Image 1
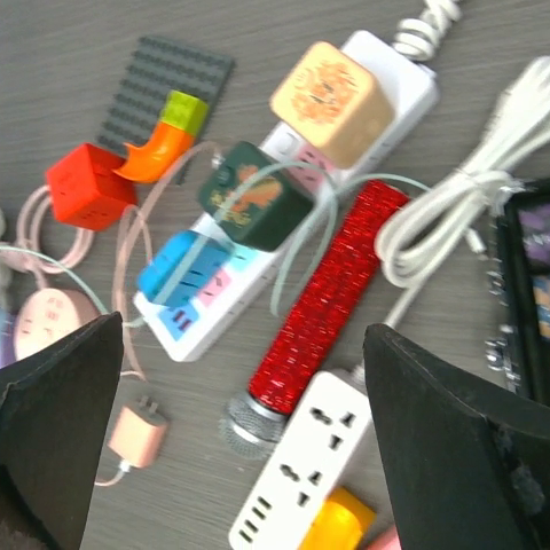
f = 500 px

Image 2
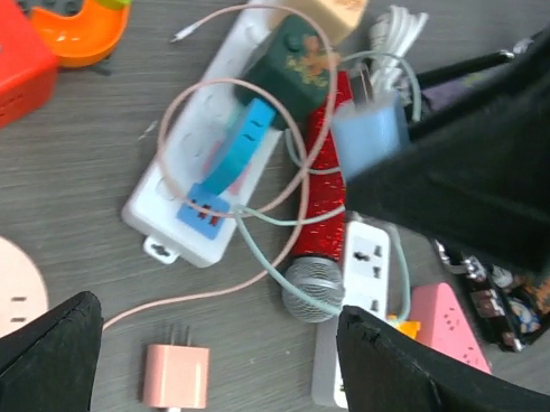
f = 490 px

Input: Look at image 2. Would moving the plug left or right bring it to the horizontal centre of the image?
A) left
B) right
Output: B
